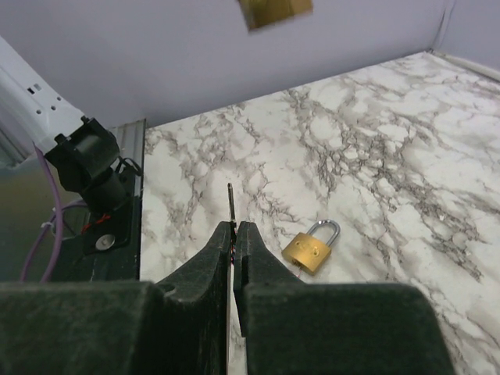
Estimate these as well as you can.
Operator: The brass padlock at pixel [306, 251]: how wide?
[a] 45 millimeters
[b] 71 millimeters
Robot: a
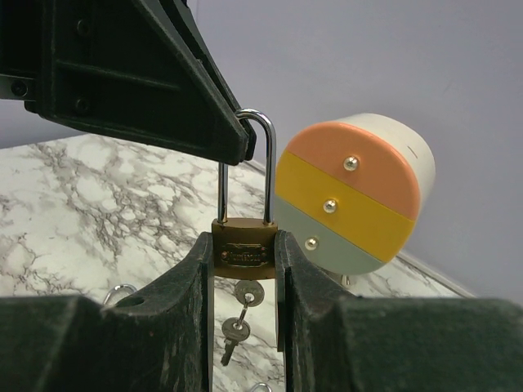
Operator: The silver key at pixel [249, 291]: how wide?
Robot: 14 millimeters
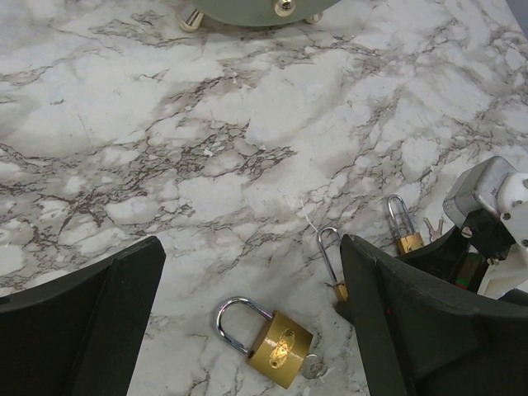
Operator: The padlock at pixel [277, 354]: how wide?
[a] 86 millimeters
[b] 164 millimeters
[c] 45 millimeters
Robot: c
